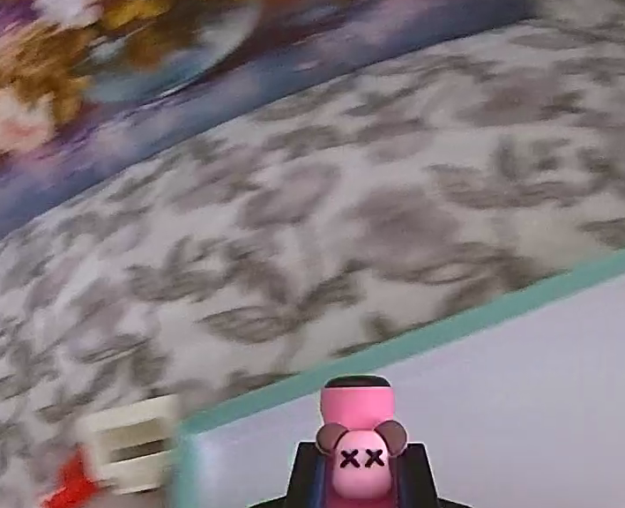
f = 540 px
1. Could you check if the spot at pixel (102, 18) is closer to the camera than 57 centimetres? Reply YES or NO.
YES
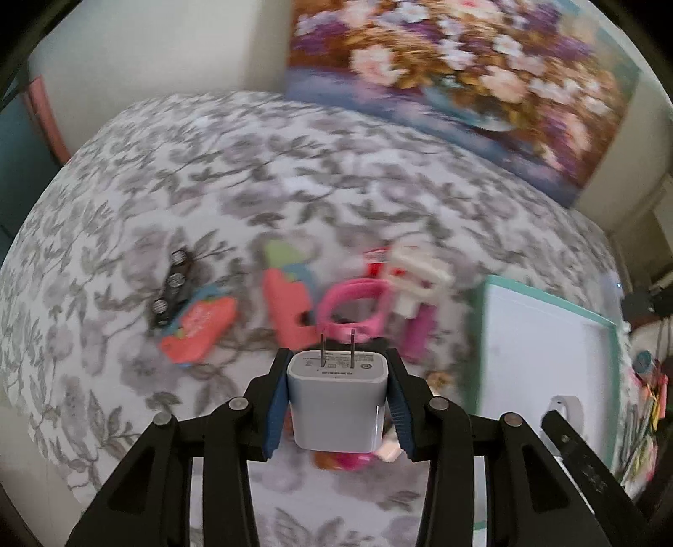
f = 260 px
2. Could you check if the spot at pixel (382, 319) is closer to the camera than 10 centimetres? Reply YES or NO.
NO
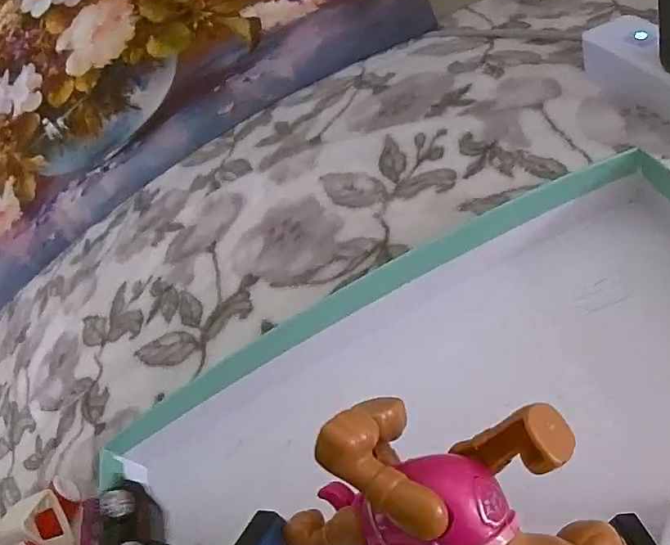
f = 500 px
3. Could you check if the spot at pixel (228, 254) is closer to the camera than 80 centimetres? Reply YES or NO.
YES
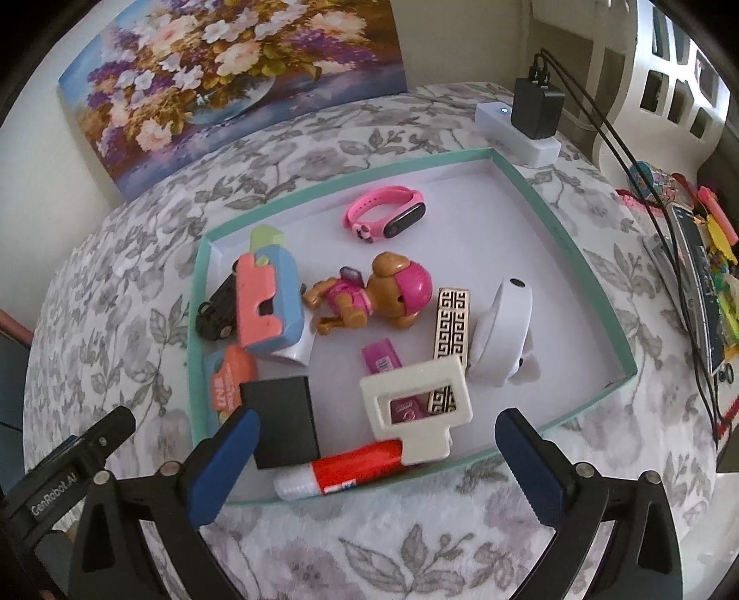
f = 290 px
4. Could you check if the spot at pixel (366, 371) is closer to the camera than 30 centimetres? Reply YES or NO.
YES
